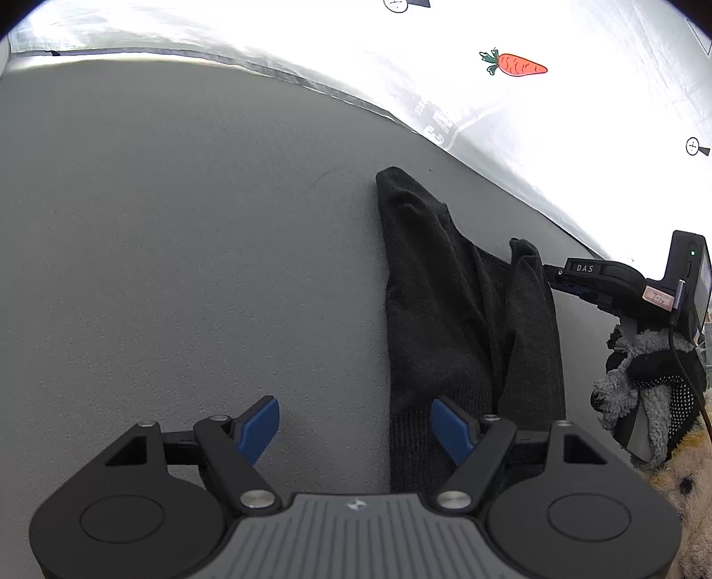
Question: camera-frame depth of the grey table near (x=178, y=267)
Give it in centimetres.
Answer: Approximately 17.3 centimetres.

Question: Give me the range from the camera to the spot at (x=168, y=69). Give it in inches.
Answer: 9.7 inches, roughly.

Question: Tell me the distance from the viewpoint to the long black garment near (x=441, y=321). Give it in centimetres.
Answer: It's about 22.3 centimetres away.

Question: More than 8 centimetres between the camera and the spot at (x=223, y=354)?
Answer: yes

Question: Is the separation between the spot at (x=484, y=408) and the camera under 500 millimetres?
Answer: yes

